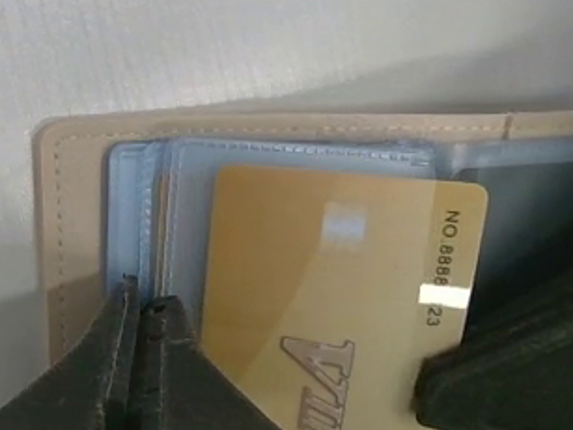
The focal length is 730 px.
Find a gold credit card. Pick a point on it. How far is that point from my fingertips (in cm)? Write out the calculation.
Where the fingertips would meet: at (154, 312), depth ~ 14.9 cm
Gold credit card: at (340, 275), depth ~ 14.8 cm
Forward = object depth - fingertip depth = 14.8 - 14.9 = -0.1 cm
Right of the fingertips ~ 3.8 cm
Down from the fingertips ~ -0.8 cm
Distance = sqrt(forward**2 + right**2 + down**2) = sqrt((-0.1)**2 + 3.8**2 + (-0.8)**2) = 3.9 cm
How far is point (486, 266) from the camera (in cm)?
15.9
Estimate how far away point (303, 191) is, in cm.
14.4
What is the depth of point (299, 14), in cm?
15.9
